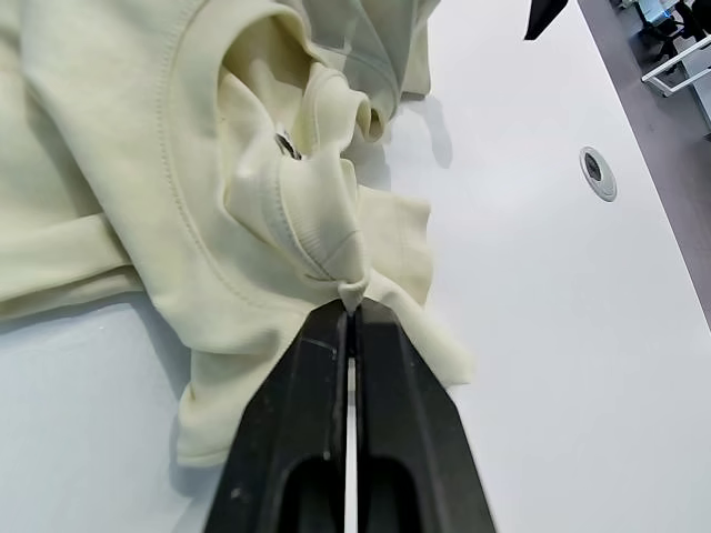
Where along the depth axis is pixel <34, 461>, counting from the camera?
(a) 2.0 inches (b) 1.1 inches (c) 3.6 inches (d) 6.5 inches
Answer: c
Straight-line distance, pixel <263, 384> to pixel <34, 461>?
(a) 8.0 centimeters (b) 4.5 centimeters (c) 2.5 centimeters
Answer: a
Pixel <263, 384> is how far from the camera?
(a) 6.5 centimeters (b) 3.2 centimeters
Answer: a
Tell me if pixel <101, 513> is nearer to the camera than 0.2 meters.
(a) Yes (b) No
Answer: a
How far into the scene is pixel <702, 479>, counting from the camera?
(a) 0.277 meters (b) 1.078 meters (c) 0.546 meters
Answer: a
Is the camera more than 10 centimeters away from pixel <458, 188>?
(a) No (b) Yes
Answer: b
